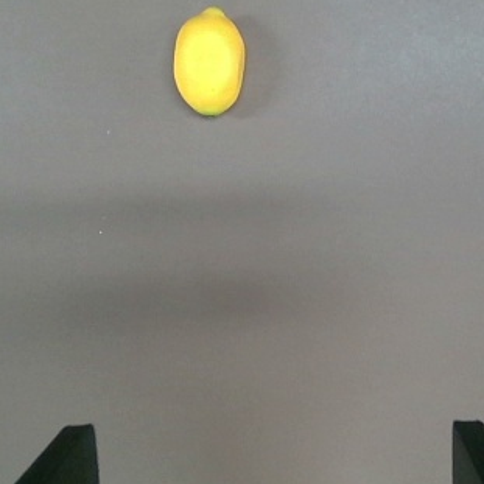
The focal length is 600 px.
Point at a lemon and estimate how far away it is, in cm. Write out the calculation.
Pixel: (209, 55)
Edges: (208, 8), (208, 115)
Size in pixels = 115 - 8 = 107 px
True size ≈ 8.9 cm
Distance from the camera = focal length · true size / size in pixels = 600 · 8.9 / 107 = 49.9 cm
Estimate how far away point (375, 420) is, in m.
0.605
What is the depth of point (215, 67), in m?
0.499
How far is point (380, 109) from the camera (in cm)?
55.3
